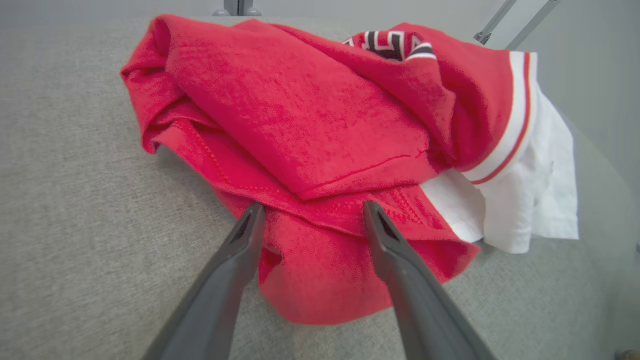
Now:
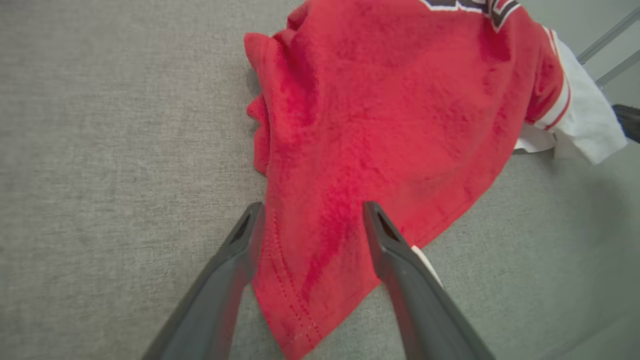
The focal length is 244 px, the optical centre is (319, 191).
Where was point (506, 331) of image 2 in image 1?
out of view
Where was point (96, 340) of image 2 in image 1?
out of view
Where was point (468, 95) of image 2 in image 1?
hidden
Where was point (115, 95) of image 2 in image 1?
out of view
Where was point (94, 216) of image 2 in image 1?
out of view
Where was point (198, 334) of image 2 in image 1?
on the gripper
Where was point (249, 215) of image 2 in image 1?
on the gripper
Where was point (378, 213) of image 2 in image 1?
on the gripper
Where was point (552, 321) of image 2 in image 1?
out of view
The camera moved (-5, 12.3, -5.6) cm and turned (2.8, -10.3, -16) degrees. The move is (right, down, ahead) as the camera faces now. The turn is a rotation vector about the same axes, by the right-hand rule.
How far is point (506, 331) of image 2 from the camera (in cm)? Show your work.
In image 1: out of view, so can't triangulate
Depth by eye ≈ 14.9 cm
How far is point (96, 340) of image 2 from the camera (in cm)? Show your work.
In image 1: out of view, so can't triangulate
Depth by eye ≈ 9.1 cm
